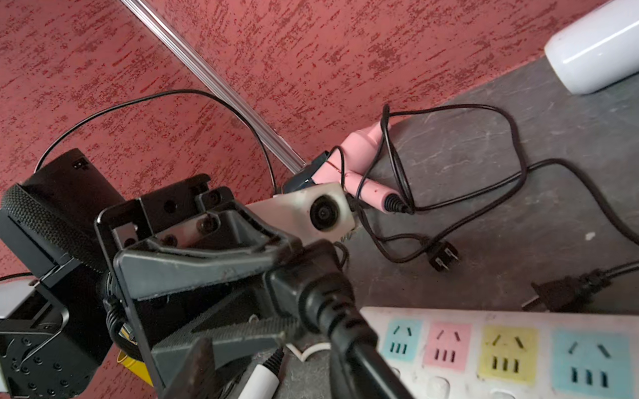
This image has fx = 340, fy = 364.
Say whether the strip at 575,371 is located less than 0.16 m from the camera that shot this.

no

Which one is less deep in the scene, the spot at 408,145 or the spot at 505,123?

The spot at 505,123 is closer.

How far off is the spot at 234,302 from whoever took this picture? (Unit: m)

Depth: 0.161 m.

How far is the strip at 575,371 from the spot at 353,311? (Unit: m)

About 0.185 m.

